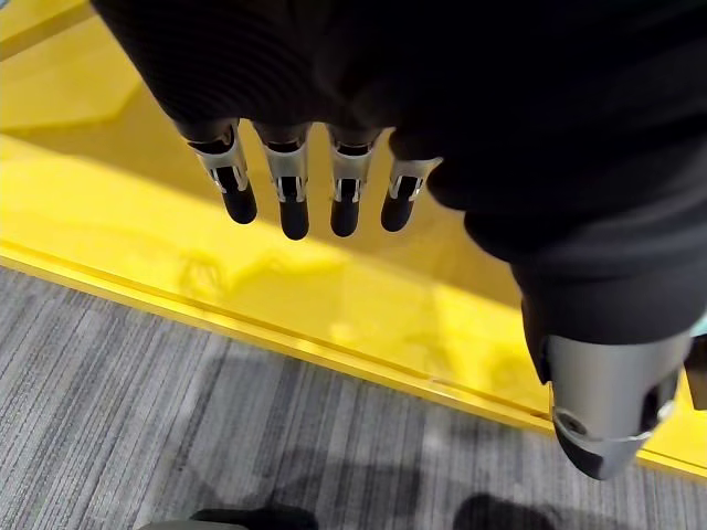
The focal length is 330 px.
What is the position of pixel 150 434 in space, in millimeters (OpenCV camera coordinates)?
(-299, 224, 477)

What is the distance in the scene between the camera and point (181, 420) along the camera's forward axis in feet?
1.612

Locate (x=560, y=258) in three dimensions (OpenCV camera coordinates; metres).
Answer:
(0.038, -0.003, 0.065)

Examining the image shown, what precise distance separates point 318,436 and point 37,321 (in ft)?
1.488

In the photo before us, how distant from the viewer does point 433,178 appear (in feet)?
0.257

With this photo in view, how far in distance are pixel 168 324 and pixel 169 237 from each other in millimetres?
230

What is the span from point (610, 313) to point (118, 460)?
0.595 meters

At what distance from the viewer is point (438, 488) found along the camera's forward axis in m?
0.533

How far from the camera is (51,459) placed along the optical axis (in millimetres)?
438

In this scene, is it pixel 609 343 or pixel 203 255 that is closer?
pixel 609 343

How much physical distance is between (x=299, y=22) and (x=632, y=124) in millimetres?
55

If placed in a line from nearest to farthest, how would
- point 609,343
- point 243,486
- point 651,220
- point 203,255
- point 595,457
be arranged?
point 651,220 → point 609,343 → point 595,457 → point 203,255 → point 243,486

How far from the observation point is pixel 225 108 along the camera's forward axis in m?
0.082

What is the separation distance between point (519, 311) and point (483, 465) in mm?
300

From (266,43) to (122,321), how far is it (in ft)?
1.938

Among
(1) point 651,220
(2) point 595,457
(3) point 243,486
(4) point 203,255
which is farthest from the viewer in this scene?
(3) point 243,486

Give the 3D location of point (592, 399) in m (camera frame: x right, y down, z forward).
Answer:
(0.062, 0.033, 0.089)

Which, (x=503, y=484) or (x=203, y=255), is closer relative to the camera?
(x=203, y=255)

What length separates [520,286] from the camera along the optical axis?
3.35 inches

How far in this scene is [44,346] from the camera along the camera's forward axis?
486 millimetres

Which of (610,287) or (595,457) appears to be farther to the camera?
(595,457)

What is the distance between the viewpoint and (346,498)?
501mm

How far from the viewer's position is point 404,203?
16.4 cm
